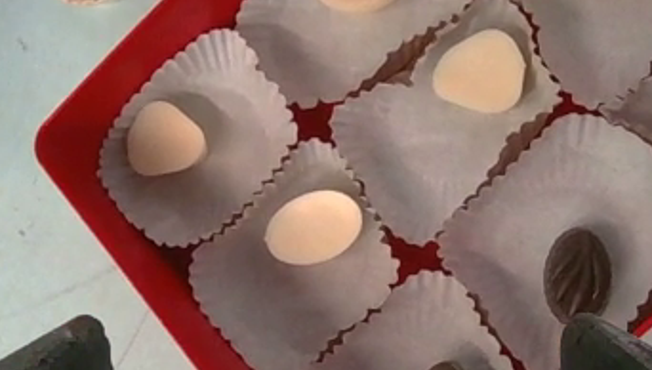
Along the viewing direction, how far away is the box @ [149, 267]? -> Approx. 321 mm.
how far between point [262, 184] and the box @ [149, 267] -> Approx. 55 mm.
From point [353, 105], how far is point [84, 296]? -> Approx. 152 mm.
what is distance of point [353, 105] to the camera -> Approx. 315 mm.
